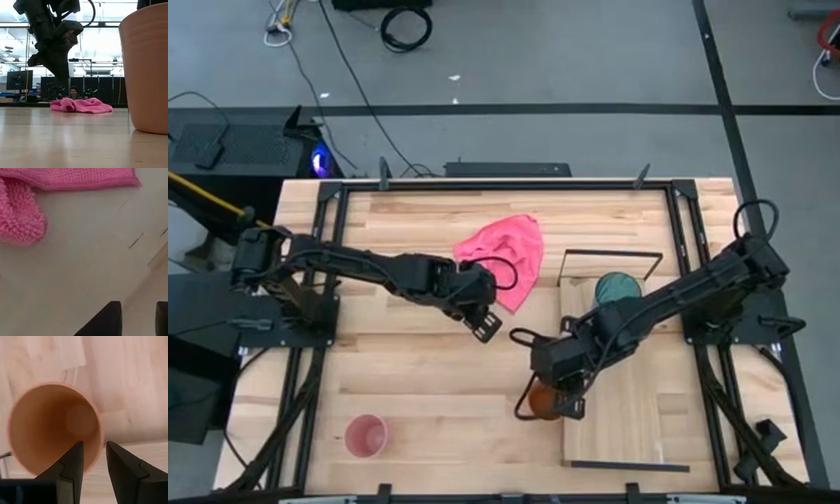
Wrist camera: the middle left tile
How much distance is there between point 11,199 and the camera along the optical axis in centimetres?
15.8

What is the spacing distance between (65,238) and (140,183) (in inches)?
2.36

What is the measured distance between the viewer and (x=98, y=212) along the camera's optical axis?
7.35 inches

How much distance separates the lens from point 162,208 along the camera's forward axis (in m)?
0.193

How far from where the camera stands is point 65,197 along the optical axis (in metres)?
0.184

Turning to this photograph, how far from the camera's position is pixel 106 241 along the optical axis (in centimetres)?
18.7

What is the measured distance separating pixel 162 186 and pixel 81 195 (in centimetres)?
5.4

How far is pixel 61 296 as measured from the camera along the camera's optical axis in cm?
18.2

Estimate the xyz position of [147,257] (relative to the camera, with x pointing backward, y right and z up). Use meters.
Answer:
(-0.191, 0.042, -0.003)

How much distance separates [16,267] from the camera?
179 millimetres

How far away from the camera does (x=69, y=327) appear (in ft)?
0.596

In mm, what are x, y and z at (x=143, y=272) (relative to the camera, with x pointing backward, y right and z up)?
(-190, 39, -13)

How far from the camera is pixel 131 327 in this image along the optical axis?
0.615 feet

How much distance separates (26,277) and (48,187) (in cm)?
5.4

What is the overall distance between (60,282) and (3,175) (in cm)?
6.9

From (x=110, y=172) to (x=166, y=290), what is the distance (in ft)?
0.278

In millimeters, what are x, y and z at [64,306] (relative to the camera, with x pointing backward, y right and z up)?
(-182, -12, -33)

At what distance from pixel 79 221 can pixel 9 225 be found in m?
0.053
